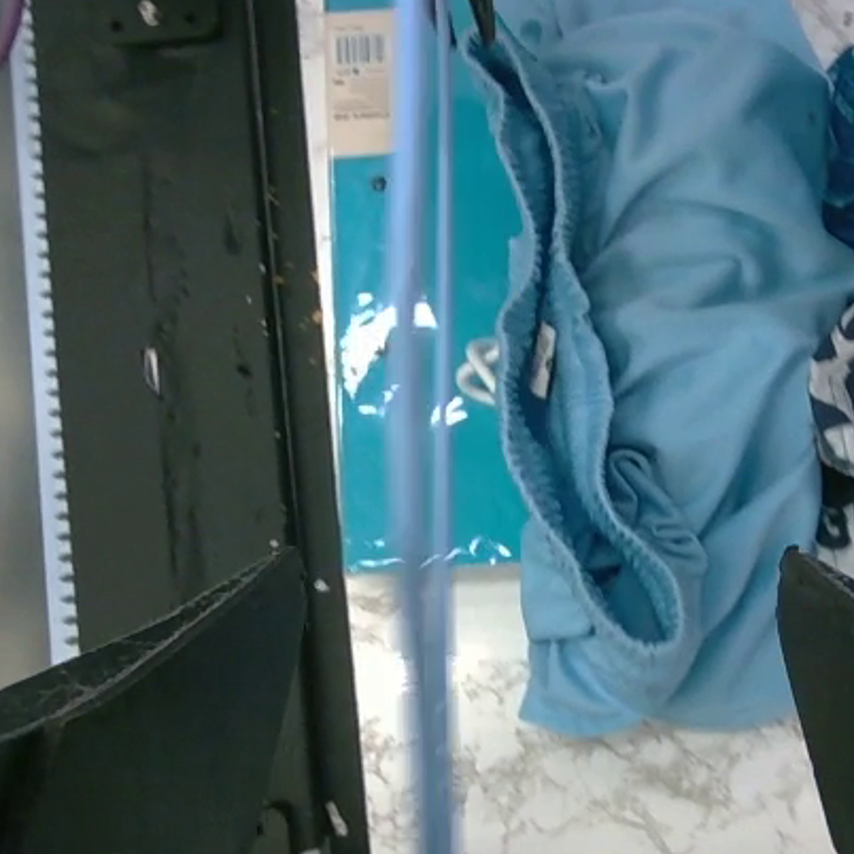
What depth does the camera see the white label at 357,45 at? Measure in metres. Answer in a sentence.
The distance between the lens and the white label at 357,45 is 0.431m.
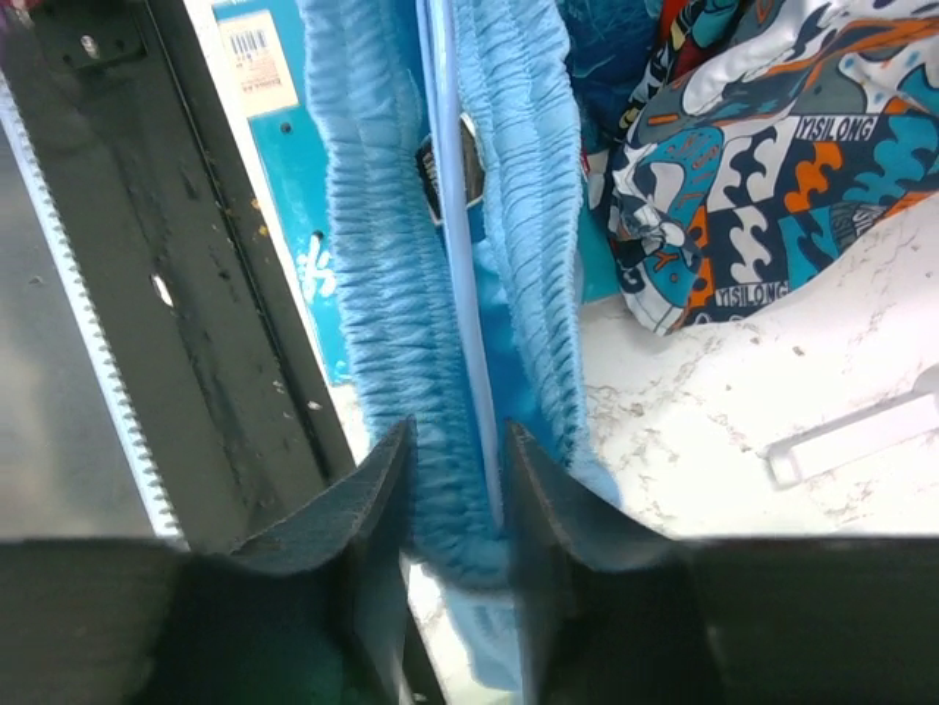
What depth does the camera see the white label at 250,37 at? Measure in metres. Answer in a sentence.
The distance between the lens and the white label at 250,37 is 0.435m.
